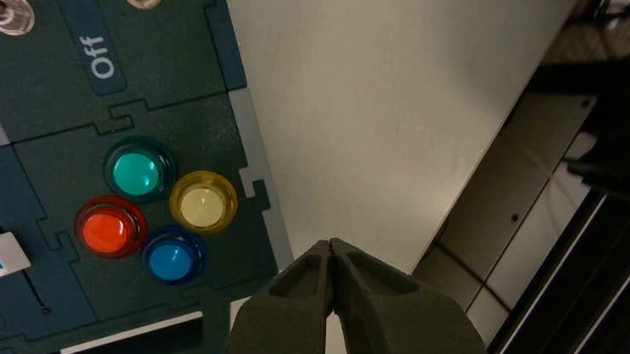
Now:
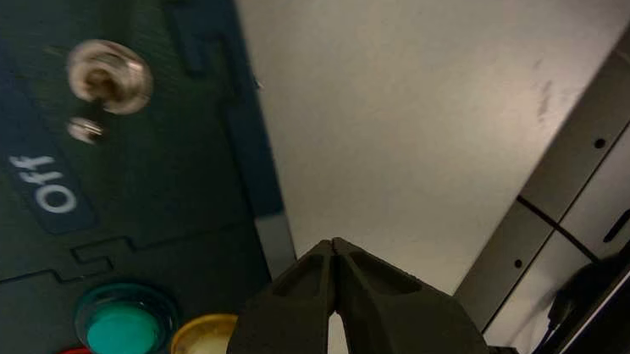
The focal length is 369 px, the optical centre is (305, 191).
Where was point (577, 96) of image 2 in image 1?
[478, 161]
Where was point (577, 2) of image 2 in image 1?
[472, 96]
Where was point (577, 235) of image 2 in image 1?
[498, 291]
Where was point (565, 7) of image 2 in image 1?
[464, 98]
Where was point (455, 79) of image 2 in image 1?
[390, 133]
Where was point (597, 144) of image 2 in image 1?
[513, 218]
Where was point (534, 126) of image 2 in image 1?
[448, 178]
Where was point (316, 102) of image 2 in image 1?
[292, 132]
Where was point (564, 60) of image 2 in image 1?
[466, 134]
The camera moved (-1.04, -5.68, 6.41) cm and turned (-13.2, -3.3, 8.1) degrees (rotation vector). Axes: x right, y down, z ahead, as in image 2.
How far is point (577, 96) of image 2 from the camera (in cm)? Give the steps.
Match in image 1: (478, 161)
Lens distortion: small
Without the rotation = (478, 161) rotated by (13.2, 3.3, -8.1) degrees = (503, 42)
Disparity in x = 503 - 577 = -74 px
Pixels from centre = 503 - 305 = 198 px
Depth = (focal length * move right - pixels from centre * move ahead) / disparity = (369 * (-1.04) - 198 * 6.41) / (-74) = (-383.76 - 1269.18) / (-74) = -1652.94 / (-74) = 22.3 cm
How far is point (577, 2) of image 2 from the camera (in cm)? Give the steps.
Match in image 1: (472, 96)
Lens distortion: small
Without the rotation = (472, 96) rotated by (13.2, 3.3, -8.1) degrees = (494, -35)
Disparity in x = 494 - 577 = -83 px
Pixels from centre = 494 - 305 = 189 px
Depth = (focal length * move right - pixels from centre * move ahead) / disparity = (369 * (-1.04) - 189 * 6.41) / (-83) = (-383.76 - 1211.49) / (-83) = -1595.25 / (-83) = 19.2 cm
